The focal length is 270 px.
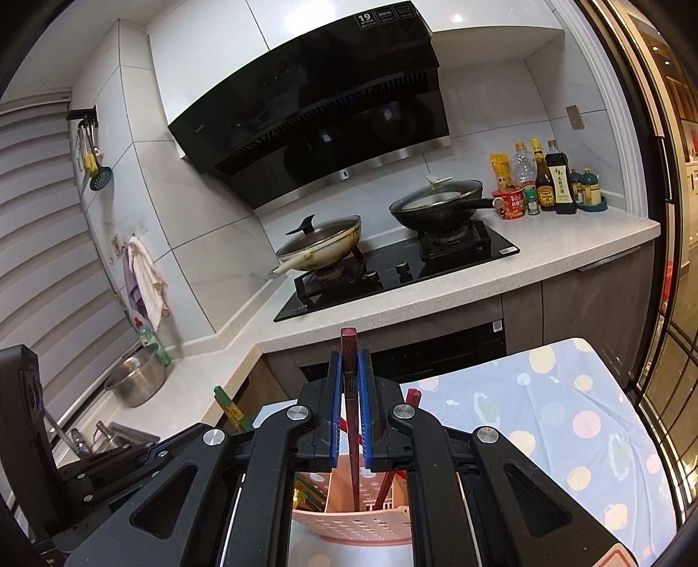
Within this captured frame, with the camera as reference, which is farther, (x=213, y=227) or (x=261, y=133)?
(x=213, y=227)

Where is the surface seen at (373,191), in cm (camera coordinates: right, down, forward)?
(9.4, -42.6, 107.4)

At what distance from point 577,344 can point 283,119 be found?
0.947 meters

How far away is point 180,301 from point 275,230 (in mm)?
601

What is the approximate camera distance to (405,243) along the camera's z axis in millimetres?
1045

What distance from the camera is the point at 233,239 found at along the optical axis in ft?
3.231

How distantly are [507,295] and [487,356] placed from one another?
0.615ft

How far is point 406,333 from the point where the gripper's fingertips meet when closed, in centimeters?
55.4

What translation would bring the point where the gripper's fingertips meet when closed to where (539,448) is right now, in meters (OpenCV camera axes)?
(0.246, 0.167, 0.117)

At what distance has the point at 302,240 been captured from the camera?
872 mm

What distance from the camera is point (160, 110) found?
638 mm

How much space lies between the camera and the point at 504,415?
32.1 centimetres

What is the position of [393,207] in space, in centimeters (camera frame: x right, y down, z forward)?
(14.0, -28.1, 85.5)

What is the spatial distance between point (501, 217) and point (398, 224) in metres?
0.437

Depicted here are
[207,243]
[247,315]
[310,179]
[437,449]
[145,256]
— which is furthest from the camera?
[310,179]

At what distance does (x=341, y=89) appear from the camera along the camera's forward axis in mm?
631

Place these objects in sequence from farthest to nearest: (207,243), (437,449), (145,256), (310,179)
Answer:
(310,179) → (207,243) → (145,256) → (437,449)

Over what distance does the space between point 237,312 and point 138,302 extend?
375 millimetres

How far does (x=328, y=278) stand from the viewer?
93.2 cm

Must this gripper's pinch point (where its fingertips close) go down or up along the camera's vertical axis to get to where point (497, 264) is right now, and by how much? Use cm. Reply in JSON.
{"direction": "up", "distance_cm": 10.7}

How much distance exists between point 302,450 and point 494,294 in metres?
0.613

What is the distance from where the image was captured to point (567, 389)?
0.968 ft

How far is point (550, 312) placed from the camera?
1.885ft

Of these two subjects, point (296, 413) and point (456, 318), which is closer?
point (296, 413)

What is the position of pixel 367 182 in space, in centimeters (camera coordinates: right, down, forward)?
(7.0, -45.9, 106.3)

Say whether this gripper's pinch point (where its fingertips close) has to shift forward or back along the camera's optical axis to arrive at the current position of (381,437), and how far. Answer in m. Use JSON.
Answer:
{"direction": "back", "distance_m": 0.058}

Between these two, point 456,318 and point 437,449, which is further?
point 456,318
